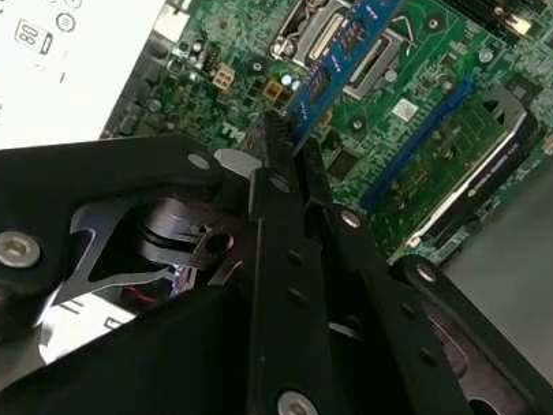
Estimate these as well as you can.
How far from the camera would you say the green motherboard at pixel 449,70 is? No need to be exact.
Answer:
33 centimetres
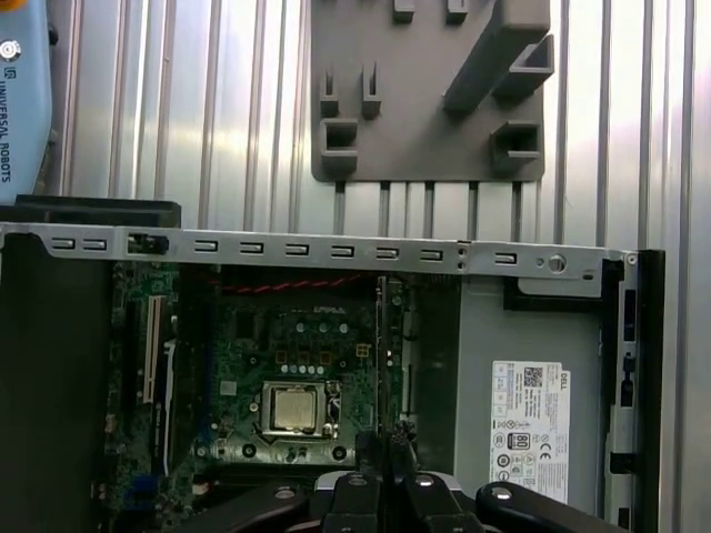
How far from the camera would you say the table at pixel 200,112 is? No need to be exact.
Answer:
38 centimetres
